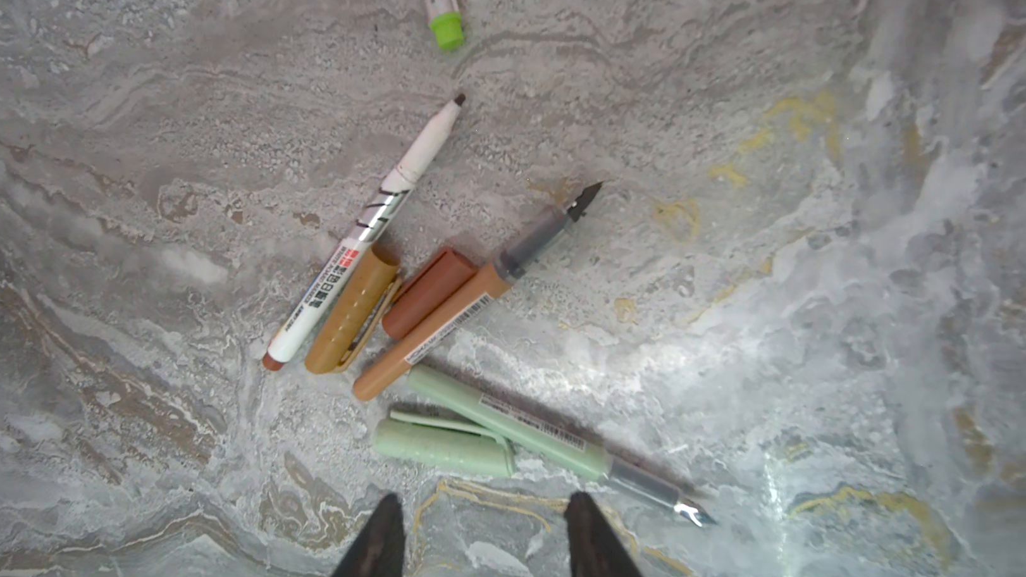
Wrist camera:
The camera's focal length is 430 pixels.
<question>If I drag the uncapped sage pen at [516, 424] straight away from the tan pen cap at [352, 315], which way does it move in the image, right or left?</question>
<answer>Right.</answer>
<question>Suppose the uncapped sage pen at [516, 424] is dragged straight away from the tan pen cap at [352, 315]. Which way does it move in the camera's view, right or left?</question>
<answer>Right.</answer>
